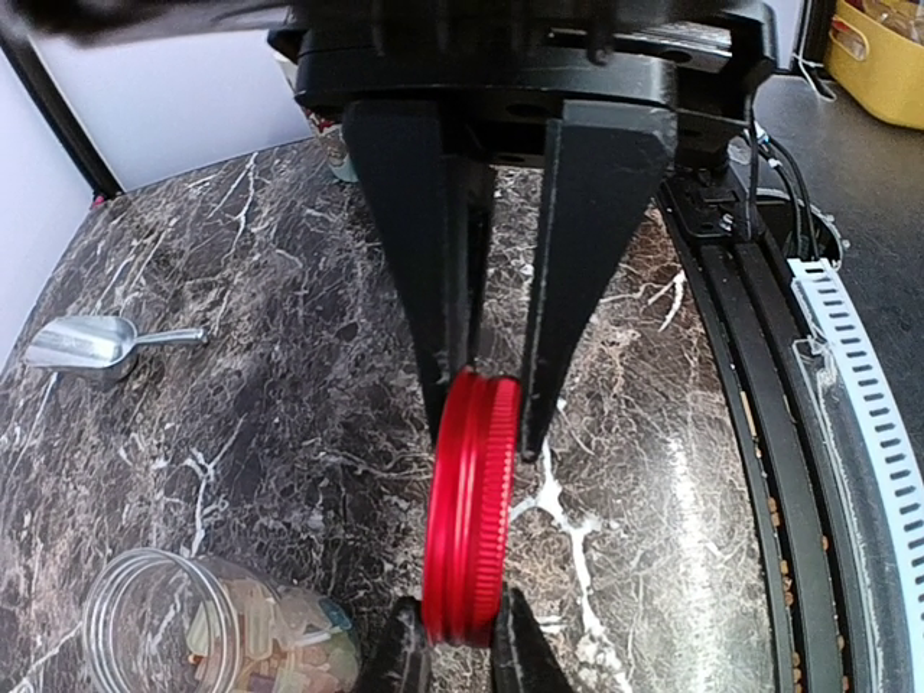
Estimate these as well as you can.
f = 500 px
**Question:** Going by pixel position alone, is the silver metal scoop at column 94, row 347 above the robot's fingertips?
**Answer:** Yes.

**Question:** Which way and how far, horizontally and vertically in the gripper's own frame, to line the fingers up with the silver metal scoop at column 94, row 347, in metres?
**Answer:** You'd move 0.293 m left and 0.046 m down.

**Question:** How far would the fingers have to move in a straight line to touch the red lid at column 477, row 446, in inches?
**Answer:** approx 1.5 in

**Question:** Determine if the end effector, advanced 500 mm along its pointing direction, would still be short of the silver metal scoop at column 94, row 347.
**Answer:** no

